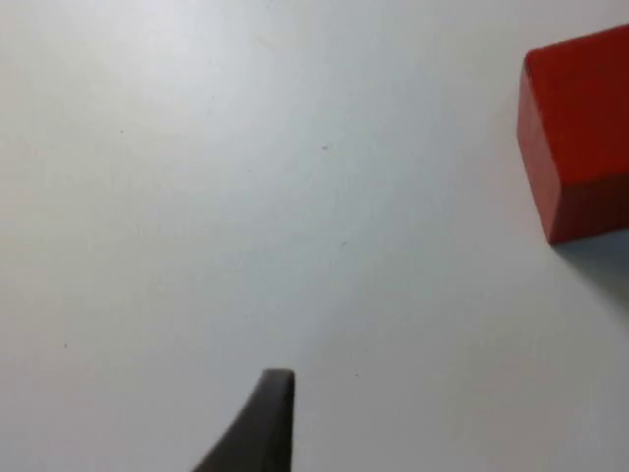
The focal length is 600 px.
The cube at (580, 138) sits 17.8 centimetres from the camera.
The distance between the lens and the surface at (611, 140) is 17.5 centimetres.
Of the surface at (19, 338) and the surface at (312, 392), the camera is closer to the surface at (312, 392).
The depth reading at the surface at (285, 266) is 24.6 centimetres.
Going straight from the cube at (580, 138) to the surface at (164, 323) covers 17.1 centimetres.
